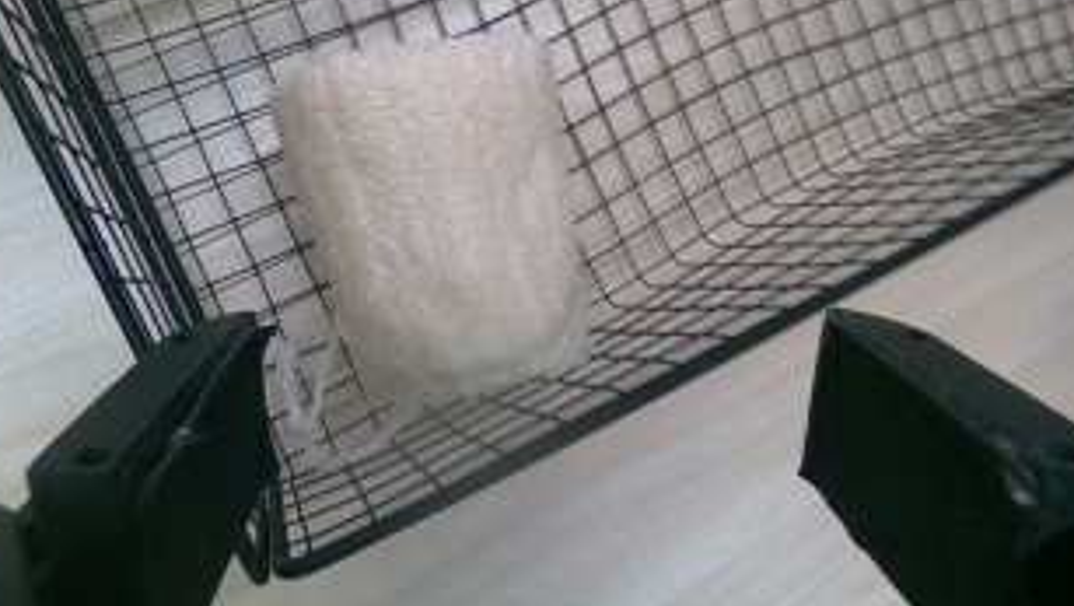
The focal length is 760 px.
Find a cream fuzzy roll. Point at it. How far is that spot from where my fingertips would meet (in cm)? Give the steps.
Where the fingertips would meet: at (530, 359), depth: about 11.4 cm
Cream fuzzy roll: at (418, 124), depth: about 15.0 cm
Ahead = object depth - fingertip depth = 15.0 - 11.4 = 3.6 cm
Right of the fingertips: about -1.9 cm
Down from the fingertips: about -4.4 cm
Total distance = sqrt(ahead^2 + right^2 + down^2) = sqrt(3.6^2 + (-1.9)^2 + (-4.4)^2) = 6.0 cm
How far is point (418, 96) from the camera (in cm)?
15.0
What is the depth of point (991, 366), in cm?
27.4
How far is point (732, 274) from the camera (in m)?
0.244
